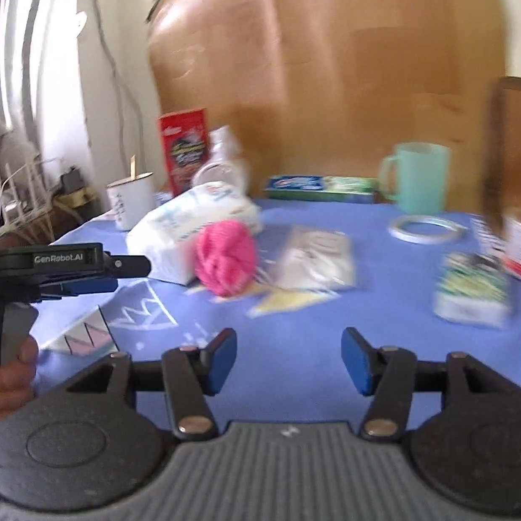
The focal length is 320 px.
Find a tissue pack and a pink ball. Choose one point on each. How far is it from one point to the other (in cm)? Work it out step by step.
Tissue pack: pixel (187, 230), depth ≈ 29.3 cm
Pink ball: pixel (225, 255), depth ≈ 25.8 cm
Difference in the image plane ≈ 5.2 cm
Depth difference = 29.3 − 25.8 = 3.5 cm
Straight-line distance = √(difference in the image plane² + depth difference²) = √(5.2² + 3.5²) = 6.3 cm
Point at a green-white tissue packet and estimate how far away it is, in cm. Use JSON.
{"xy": [471, 289], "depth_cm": 20.4}
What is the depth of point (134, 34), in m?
0.567
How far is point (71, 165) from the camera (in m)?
0.641
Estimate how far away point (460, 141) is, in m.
0.435
